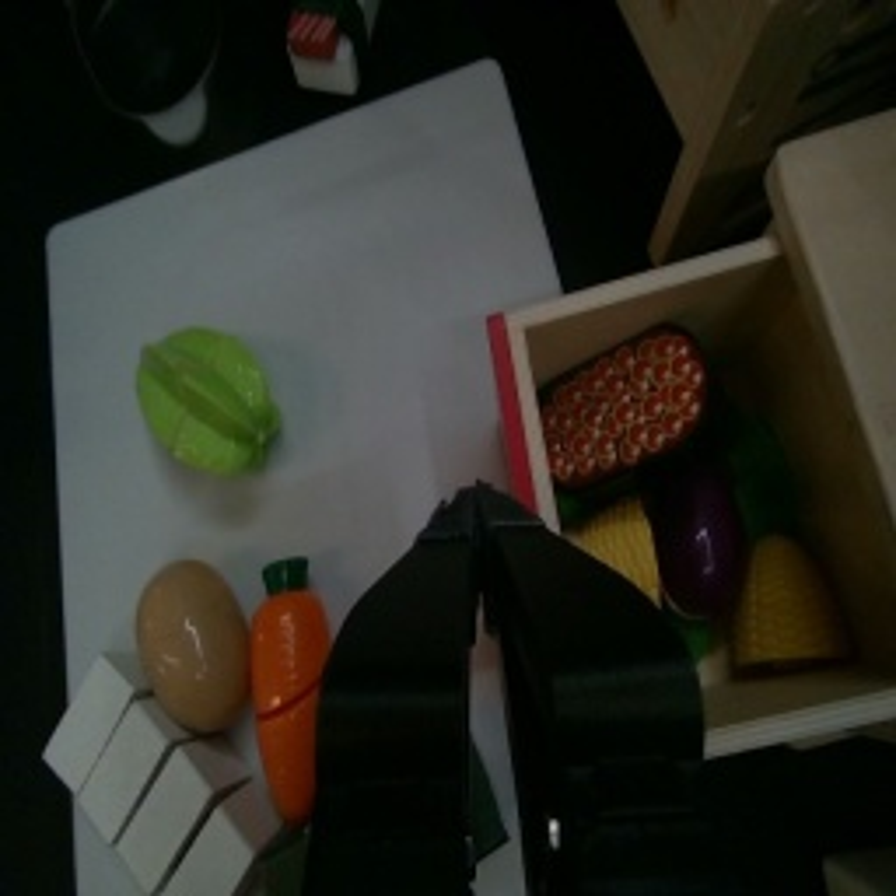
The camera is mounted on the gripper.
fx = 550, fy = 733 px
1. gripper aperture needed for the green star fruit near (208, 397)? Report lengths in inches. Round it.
approx. 2 inches
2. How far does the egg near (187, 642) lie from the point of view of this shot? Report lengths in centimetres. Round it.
approx. 23 centimetres
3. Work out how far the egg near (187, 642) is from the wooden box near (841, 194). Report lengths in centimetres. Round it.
approx. 27 centimetres
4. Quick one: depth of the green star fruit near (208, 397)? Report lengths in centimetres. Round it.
approx. 25 centimetres
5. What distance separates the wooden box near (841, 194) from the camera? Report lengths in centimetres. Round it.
approx. 17 centimetres
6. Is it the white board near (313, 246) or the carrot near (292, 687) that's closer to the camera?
the carrot
